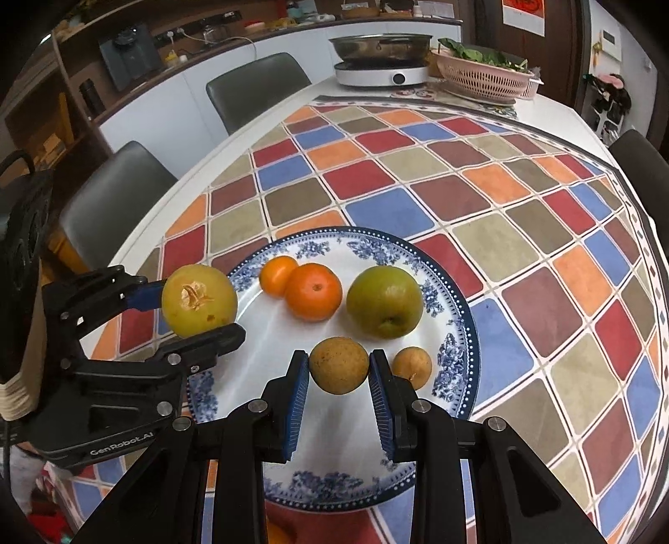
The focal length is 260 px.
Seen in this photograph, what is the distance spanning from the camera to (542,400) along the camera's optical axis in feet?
0.425

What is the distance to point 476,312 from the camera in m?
0.176

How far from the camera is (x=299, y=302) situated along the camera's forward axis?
0.175 metres

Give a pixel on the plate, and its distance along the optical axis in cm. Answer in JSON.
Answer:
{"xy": [454, 321], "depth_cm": 16.3}

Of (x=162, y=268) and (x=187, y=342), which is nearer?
(x=187, y=342)

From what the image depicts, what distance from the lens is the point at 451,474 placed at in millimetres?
46

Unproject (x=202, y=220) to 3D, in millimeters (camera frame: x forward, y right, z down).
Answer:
(299, -180, -90)

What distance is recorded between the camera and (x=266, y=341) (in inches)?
7.49

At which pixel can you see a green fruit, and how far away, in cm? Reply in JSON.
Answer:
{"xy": [384, 301], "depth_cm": 14.7}

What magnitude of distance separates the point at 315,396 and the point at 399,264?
0.117 metres

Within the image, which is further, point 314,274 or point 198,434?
point 314,274

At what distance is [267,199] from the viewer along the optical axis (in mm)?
291

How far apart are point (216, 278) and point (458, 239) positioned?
7.82 inches

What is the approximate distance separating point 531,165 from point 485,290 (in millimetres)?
252

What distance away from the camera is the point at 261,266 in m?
0.220

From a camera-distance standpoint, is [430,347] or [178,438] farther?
[430,347]

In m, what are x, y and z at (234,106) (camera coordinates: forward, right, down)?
(0.575, -0.304, -0.533)

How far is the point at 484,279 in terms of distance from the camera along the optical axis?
0.189 m

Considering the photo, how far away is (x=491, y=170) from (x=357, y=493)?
0.358 meters

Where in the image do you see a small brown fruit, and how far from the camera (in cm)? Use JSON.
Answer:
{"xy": [412, 363], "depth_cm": 14.2}
